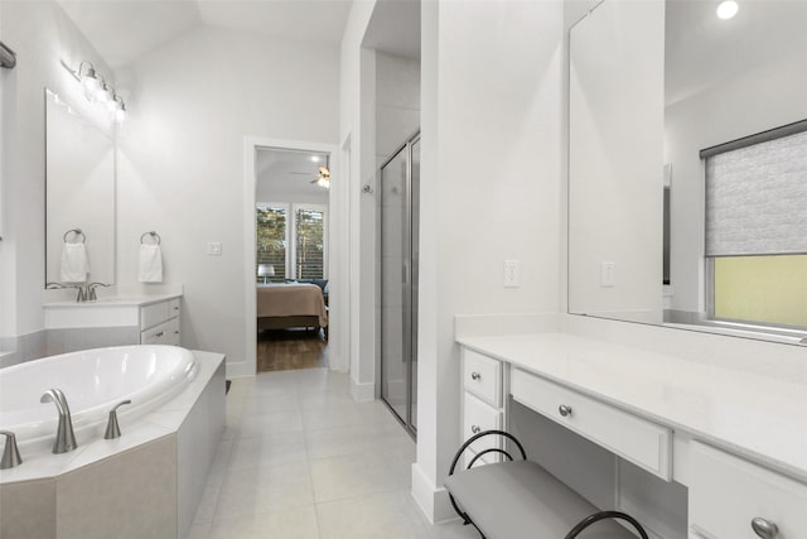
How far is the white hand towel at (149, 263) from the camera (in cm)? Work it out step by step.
Edges: (150, 244), (150, 283)
Physical size ~ 33.3 cm
Apparent size = 283 - 244 = 39 px
Focal length ~ 390 px
Distance = focal length * physical size / apparent size = 390 * 33.3 / 39 = 333.0 cm
